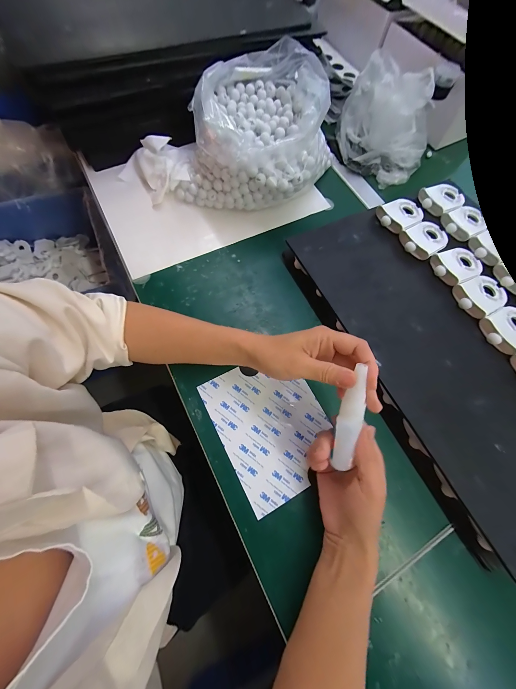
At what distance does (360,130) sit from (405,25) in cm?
29.0

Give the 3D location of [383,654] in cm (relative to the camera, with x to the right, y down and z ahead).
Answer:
(13.1, 32.3, 25.7)

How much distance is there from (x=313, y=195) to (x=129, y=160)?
0.347 m

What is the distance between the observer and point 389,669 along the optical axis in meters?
0.253

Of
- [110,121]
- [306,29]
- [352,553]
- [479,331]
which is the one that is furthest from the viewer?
[306,29]

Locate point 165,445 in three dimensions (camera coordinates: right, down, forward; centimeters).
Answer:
(-16.9, 18.5, 45.1)

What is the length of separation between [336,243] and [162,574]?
45.7 centimetres

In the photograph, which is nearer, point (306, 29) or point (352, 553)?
point (352, 553)

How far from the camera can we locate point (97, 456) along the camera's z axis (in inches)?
8.77

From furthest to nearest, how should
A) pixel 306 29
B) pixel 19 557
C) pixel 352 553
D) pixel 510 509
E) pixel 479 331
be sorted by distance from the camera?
pixel 306 29 > pixel 479 331 > pixel 510 509 > pixel 352 553 > pixel 19 557

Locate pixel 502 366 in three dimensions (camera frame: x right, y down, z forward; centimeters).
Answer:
(33.8, 3.0, 34.0)

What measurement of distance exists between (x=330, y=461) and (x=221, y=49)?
2.166ft

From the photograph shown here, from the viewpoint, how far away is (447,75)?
466mm

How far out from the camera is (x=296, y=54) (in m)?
0.378

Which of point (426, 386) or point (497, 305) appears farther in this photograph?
point (497, 305)

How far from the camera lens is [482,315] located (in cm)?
35.5

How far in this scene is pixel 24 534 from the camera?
14.2 cm

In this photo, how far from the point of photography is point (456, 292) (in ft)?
1.220

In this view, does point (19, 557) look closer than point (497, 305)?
Yes

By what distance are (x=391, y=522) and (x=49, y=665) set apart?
0.324 m

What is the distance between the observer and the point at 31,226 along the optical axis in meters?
0.798

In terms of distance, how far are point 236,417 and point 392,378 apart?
21.0 cm

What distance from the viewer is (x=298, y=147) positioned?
35.7cm
